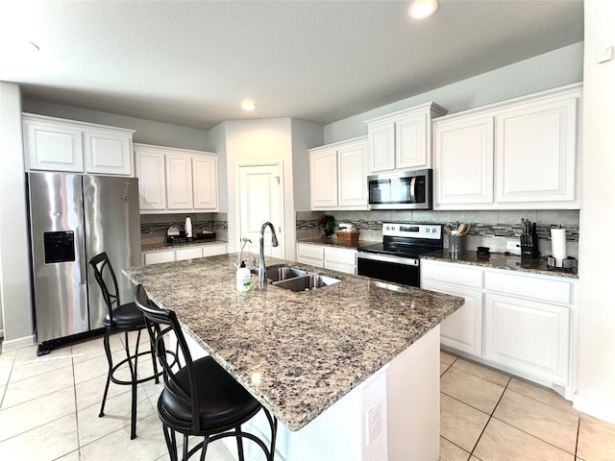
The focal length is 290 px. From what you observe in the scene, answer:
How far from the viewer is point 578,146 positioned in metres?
2.08

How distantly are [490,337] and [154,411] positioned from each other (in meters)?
2.60

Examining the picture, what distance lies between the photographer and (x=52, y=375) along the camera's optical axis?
2.48 metres

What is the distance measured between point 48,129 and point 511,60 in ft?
14.8

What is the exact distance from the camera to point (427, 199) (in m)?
2.92

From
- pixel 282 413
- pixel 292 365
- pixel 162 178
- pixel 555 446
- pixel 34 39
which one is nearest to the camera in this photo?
pixel 282 413

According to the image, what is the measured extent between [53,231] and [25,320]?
97 cm

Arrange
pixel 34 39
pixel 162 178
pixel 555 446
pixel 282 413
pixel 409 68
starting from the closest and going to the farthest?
pixel 282 413 → pixel 555 446 → pixel 34 39 → pixel 409 68 → pixel 162 178

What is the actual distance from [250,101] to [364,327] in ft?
10.1

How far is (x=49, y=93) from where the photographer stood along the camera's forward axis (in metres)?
3.10

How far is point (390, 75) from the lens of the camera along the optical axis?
112 inches

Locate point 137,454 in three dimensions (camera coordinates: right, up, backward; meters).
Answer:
(-0.97, -1.29, -1.68)

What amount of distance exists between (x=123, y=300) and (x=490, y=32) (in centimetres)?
433

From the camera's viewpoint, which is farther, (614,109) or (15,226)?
(15,226)

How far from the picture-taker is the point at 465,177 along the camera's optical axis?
106 inches

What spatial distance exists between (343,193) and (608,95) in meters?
2.55

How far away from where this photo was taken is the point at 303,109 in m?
3.79

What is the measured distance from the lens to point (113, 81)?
2814 mm

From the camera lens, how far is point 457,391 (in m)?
2.17

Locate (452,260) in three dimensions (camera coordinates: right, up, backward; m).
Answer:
(1.25, -0.26, -2.53)

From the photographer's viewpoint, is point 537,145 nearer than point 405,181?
Yes

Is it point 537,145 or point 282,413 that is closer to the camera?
point 282,413

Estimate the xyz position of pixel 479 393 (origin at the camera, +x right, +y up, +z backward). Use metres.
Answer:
(1.26, -1.19, -2.14)
